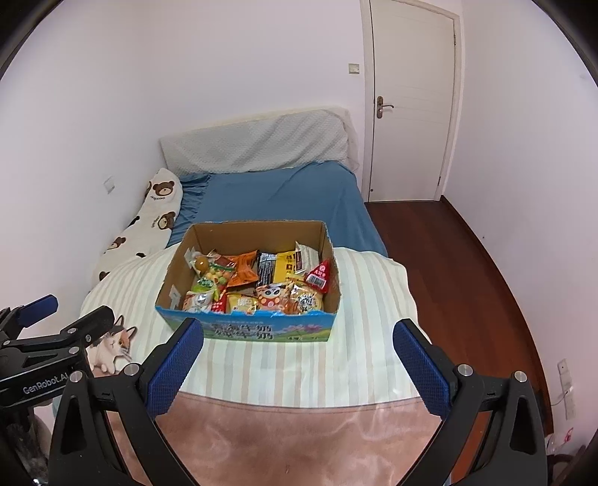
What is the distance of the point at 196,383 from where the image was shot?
42.2 centimetres

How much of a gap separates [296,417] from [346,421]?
0.10 metres

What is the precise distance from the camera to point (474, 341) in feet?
3.55

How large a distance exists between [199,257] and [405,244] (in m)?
1.55

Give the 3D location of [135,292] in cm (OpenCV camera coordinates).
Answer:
(-47.6, 11.6, 55.1)

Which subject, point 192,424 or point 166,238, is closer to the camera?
point 192,424

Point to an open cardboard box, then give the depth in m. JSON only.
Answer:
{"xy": [175, 316], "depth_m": 0.400}

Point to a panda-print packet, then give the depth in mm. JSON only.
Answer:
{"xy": [271, 295], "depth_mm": 471}

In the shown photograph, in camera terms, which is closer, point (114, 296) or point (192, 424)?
point (192, 424)

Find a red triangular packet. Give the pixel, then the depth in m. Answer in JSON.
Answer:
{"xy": [319, 277], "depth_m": 0.508}

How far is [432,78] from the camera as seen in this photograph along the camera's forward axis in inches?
46.82

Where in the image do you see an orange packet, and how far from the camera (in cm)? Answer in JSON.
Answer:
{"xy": [243, 271], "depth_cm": 56.1}

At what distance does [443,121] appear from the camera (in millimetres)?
1461

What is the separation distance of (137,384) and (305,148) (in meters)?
1.89

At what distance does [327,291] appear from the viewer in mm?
510

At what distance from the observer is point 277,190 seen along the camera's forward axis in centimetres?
157.8

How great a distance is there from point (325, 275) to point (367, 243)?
2.574ft

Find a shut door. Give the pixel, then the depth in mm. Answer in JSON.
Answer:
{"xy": [411, 105], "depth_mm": 1405}

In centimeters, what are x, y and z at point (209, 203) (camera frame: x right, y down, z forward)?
(-62.8, -34.9, 153.9)

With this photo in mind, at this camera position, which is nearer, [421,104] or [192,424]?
[192,424]

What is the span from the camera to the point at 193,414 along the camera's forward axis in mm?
378

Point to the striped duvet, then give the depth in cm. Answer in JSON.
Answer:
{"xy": [366, 322], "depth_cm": 51.2}

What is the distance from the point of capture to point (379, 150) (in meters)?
1.78
